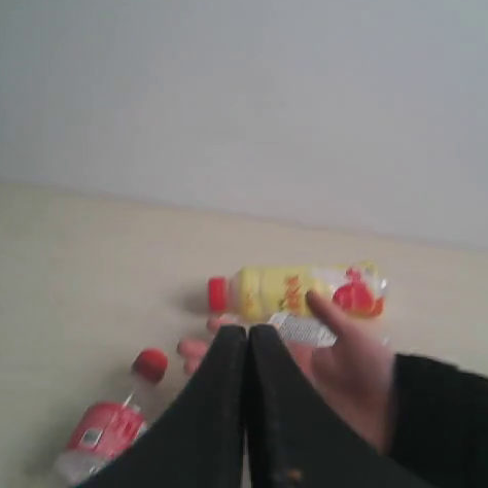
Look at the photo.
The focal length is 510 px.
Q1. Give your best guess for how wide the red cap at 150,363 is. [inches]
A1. About 1.1 inches

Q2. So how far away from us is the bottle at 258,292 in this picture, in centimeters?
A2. About 55.7 centimeters

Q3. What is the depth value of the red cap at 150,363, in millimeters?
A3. About 484 millimeters

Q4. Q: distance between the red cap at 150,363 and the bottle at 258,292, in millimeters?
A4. About 140 millimeters

